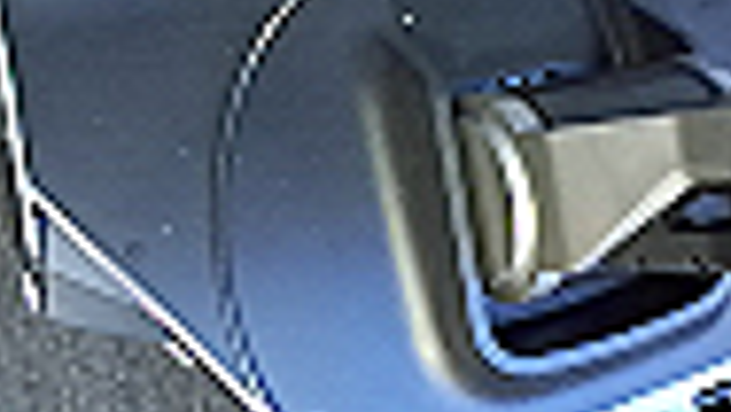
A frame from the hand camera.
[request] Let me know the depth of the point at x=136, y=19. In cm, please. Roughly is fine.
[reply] Roughly 40 centimetres
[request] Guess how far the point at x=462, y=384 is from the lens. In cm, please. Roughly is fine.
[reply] Roughly 43 centimetres
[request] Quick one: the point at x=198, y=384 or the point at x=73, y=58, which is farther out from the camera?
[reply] The point at x=198, y=384
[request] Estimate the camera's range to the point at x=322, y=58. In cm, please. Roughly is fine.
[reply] Roughly 43 centimetres
